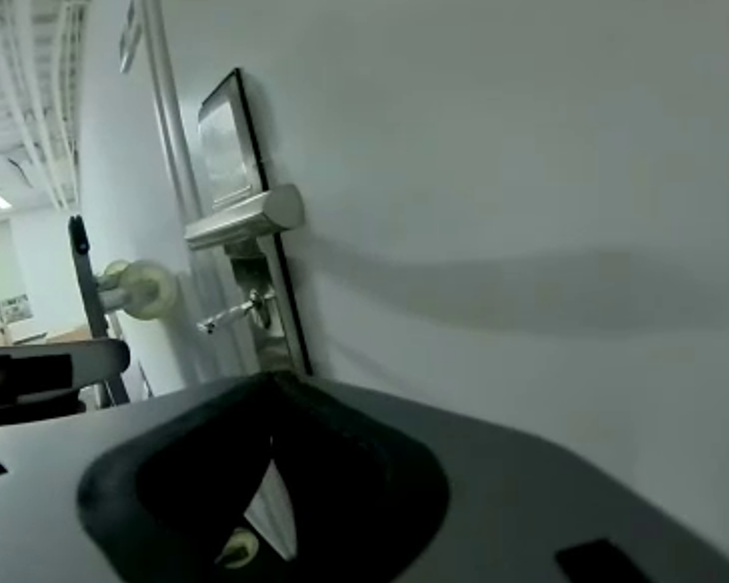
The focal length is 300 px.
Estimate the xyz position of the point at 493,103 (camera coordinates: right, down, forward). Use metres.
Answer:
(0.057, -0.072, 0.109)

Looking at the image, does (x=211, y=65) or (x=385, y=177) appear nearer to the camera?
(x=385, y=177)

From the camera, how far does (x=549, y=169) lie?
109 mm

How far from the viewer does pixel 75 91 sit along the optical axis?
1.087m

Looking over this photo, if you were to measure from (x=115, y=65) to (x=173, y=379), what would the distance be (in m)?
1.027

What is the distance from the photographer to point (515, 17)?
87 mm

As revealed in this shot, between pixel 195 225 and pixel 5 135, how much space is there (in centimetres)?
341.6

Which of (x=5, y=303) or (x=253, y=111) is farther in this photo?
(x=5, y=303)

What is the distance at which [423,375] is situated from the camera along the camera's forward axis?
0.616 ft

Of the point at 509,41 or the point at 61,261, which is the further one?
the point at 61,261

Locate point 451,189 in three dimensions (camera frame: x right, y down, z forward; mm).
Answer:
(41, -45, 135)

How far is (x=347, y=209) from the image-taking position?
0.574 ft

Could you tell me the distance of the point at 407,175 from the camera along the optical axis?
5.69 inches

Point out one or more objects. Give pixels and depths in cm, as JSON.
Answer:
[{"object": "lever handle", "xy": [237, 221], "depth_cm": 13.7}, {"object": "key", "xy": [255, 303], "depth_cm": 25.5}]

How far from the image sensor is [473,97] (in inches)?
4.41

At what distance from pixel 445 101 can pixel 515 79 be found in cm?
3.1

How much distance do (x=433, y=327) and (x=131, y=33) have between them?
2.278 feet

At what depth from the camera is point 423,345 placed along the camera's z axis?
180 mm
